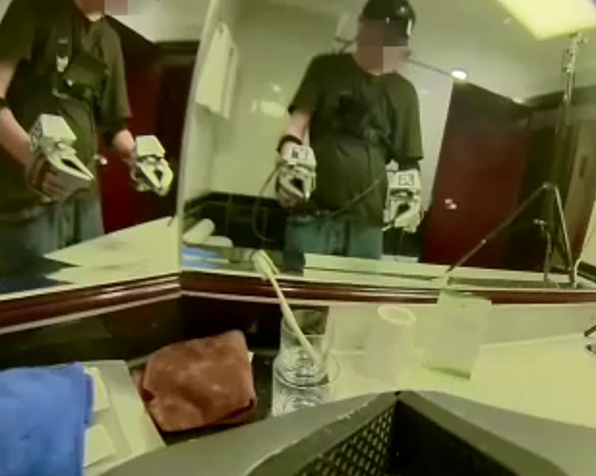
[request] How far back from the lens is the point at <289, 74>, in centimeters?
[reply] The point at <289, 74> appears at a camera distance of 172.3 centimeters.
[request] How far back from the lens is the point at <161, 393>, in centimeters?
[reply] The point at <161, 393> appears at a camera distance of 35.1 centimeters.
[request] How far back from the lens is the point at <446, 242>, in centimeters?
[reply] The point at <446, 242> appears at a camera distance of 189.3 centimeters.
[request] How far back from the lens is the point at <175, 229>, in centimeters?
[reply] The point at <175, 229> appears at a camera distance of 44.0 centimeters.
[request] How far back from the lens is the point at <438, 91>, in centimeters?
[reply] The point at <438, 91> appears at a camera distance of 175.6 centimeters.
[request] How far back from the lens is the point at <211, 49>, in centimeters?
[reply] The point at <211, 49> appears at a camera distance of 113.1 centimeters.
